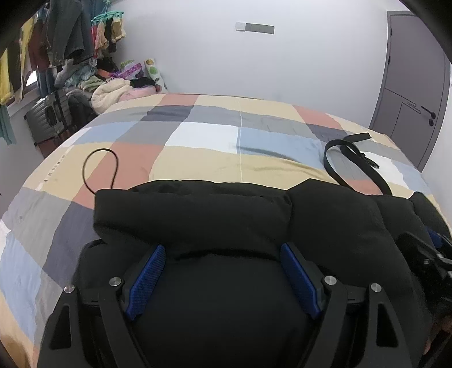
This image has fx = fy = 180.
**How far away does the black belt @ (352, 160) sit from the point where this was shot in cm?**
42.7 cm

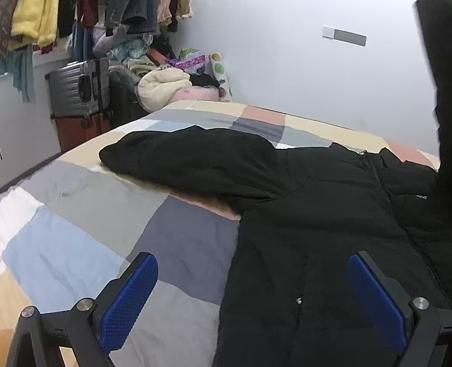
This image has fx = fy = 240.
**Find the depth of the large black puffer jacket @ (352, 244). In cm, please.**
29.8 cm

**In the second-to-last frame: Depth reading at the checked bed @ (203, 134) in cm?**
48.3 cm

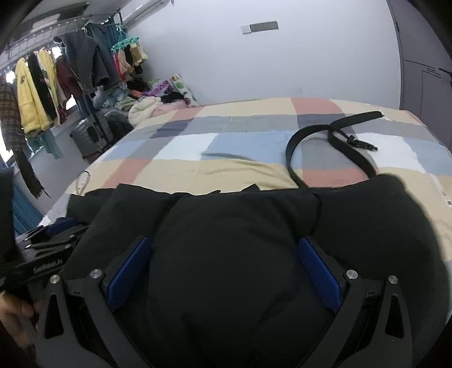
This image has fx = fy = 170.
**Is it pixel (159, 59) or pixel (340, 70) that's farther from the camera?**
pixel (159, 59)

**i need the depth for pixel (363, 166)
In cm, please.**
26.9 cm

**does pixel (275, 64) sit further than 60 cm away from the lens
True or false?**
true

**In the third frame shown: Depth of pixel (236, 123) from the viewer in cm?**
58.1 cm

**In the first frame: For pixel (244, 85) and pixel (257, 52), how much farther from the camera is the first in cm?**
24.9 cm

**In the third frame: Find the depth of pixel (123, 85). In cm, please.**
146.7 cm

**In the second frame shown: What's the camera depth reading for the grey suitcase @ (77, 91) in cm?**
137.6 cm

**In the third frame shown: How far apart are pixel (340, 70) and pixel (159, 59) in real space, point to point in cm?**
194.9 cm

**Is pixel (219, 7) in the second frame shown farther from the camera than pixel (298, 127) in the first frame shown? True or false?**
true

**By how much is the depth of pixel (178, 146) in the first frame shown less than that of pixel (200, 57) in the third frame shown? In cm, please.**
101.6 cm

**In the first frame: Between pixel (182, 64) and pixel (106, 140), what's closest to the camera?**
pixel (106, 140)

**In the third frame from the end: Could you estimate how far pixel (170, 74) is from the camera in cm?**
150.5 cm

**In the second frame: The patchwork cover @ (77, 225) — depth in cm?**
36.3 cm

